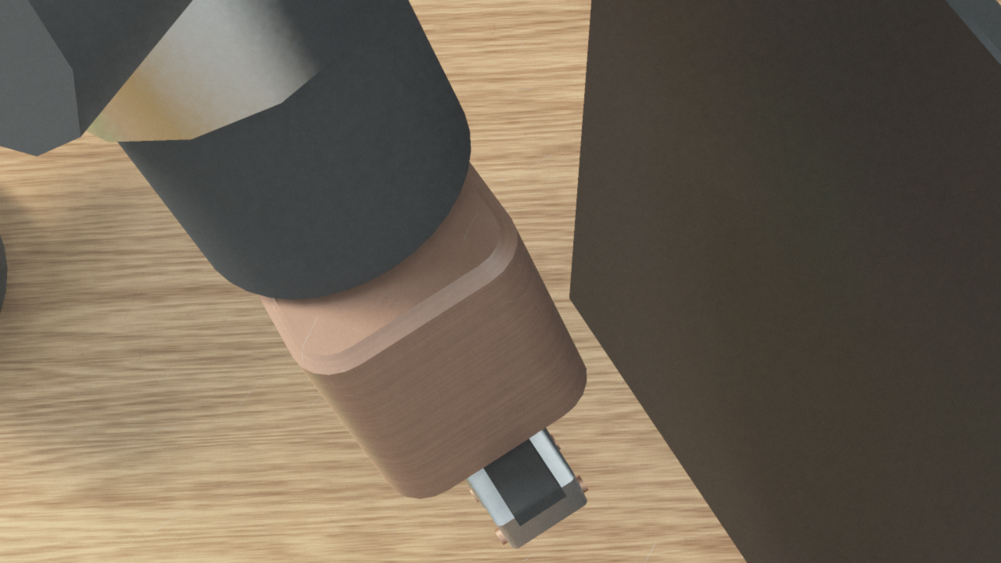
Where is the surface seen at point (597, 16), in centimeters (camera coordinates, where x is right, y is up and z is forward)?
(2.7, 7.4, 47.3)

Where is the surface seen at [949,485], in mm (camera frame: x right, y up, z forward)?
(108, -49, 409)

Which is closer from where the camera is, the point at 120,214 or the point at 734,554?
the point at 734,554

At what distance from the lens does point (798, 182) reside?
40.5cm

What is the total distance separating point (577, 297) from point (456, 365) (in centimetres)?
26.3

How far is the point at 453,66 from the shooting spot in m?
0.85

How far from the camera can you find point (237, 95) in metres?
0.30

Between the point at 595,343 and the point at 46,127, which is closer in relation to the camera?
the point at 46,127

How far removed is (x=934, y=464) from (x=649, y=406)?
208 millimetres

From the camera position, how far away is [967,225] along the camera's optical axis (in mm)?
341

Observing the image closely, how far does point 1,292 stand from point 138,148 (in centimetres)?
48.7

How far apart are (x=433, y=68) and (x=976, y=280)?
120 millimetres

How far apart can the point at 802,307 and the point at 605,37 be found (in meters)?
0.10

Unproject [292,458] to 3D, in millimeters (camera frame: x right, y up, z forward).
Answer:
(-93, -79, 762)

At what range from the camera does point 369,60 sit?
326 mm

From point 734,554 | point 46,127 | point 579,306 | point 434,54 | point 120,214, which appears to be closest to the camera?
point 46,127

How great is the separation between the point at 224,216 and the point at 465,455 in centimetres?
8.9

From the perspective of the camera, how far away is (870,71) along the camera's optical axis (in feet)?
1.14

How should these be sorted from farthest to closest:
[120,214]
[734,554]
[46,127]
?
[120,214]
[734,554]
[46,127]

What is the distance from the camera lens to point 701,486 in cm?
60.2

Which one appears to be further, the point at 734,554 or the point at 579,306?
the point at 734,554

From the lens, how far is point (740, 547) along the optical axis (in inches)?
23.37

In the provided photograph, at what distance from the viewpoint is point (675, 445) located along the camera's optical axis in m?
0.61
